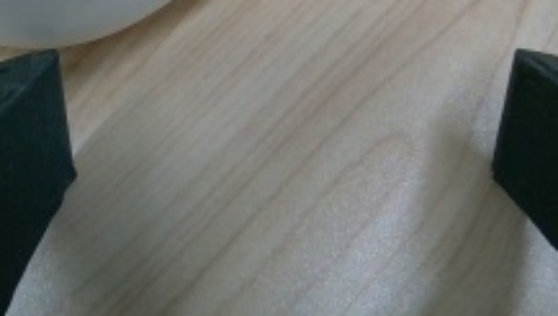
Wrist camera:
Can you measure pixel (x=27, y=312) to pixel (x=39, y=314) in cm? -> I get 0.2 cm.
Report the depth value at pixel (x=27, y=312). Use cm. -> I'd say 9.3 cm.
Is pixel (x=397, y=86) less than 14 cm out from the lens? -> Yes
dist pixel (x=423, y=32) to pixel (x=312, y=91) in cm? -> Best guess: 2.7 cm.
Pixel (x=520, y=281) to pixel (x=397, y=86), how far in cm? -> Estimated: 4.1 cm.
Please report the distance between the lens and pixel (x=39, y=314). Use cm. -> 9.3 cm, roughly.
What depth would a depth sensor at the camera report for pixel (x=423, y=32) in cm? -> The camera is 11.4 cm from pixel (x=423, y=32).
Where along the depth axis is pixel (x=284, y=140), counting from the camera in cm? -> It's roughly 10.5 cm from the lens.
